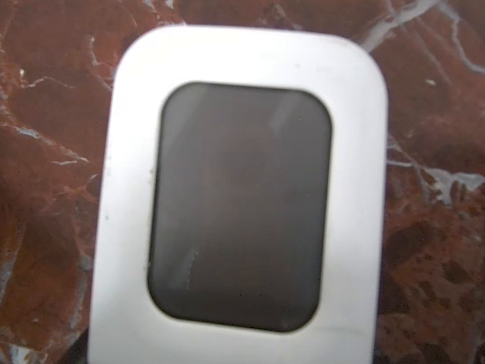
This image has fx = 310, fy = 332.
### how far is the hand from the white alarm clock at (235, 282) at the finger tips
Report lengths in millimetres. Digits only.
29

